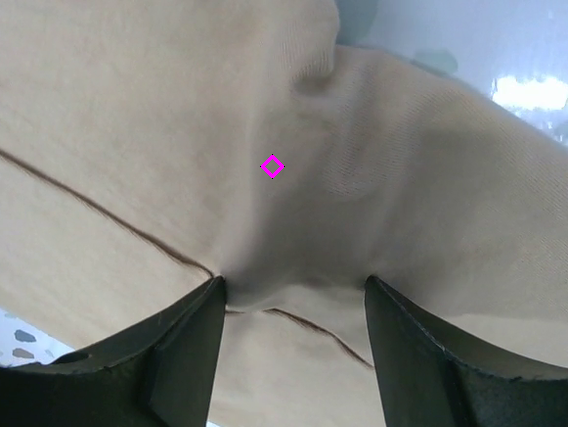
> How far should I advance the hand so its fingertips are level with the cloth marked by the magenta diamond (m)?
about 0.014m
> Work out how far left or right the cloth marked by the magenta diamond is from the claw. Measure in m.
left by 0.007m
